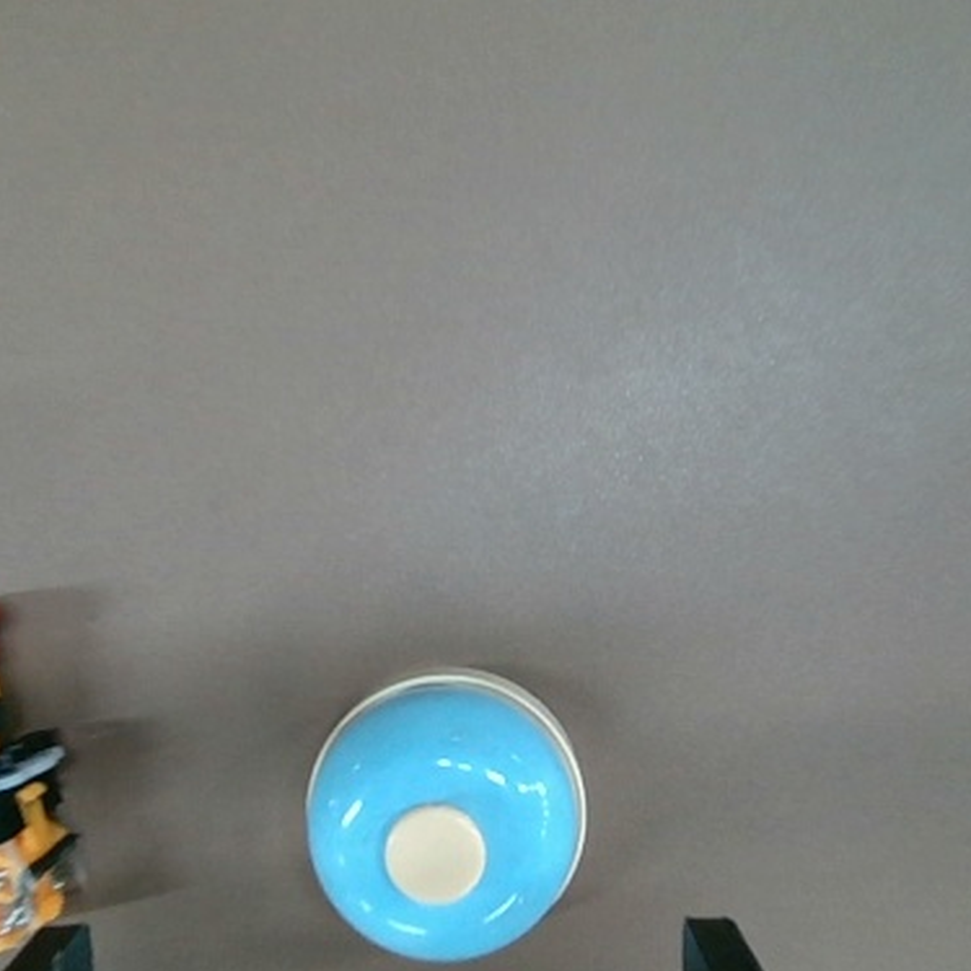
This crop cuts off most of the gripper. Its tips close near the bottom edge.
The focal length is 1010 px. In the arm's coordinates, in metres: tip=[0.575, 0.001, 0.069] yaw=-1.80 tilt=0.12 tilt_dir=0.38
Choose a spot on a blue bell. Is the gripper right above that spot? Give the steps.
Blue bell: at (449, 816)
Where the gripper would land: (409, 875)
Gap right in the image ≈ 0.008 m
Gap up in the image ≈ 0.011 m
Image right, in the arm's axes = (cos(yaw), sin(yaw)) = (cos(-1.80), sin(-1.80)) = (-0.227, -0.974)
Image up, in the arm's axes = (-sin(yaw), cos(yaw)) = (0.974, -0.227)
Move = gap right × image right + gap up × image up = 0.008 × (-0.227, -0.974) + 0.011 × (0.974, -0.227) = (0.009, -0.010) m
Goal = tip + move = (0.575, 0.001) + (0.009, -0.010) = (0.584, -0.009) m
Distance to move = √(0.009² + (-0.010)²) = 0.013 m
Lined up (within 0.02 m)? 0.013 < 0.02, so yes
